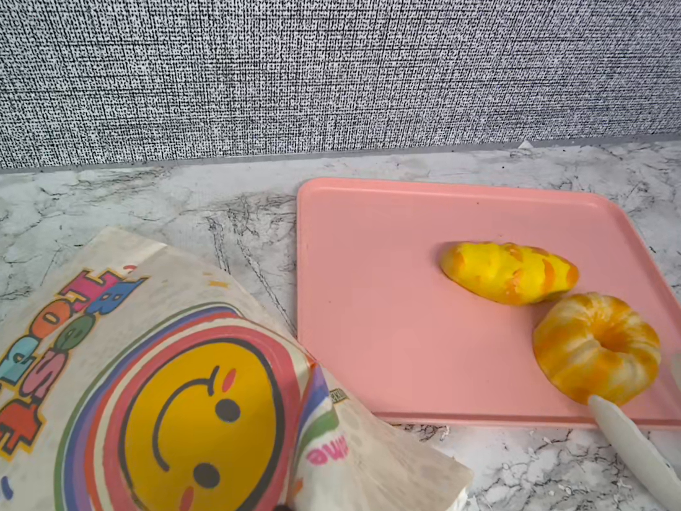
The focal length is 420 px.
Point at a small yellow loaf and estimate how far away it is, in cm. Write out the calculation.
Location: (515, 274)
Opposite edges: (503, 303), (513, 244)
Size in pixels = sqrt((513 - 503)**2 + (303 - 244)**2) = 60 px
Real size ~ 5.3 cm
Depth = focal length * real size / size in pixels = 420 * 5.3 / 60 = 37.1 cm
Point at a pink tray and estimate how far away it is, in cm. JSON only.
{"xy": [428, 349], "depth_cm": 37.3}
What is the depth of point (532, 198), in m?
0.504
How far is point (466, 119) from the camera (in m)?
0.548
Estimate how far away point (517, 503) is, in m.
0.311
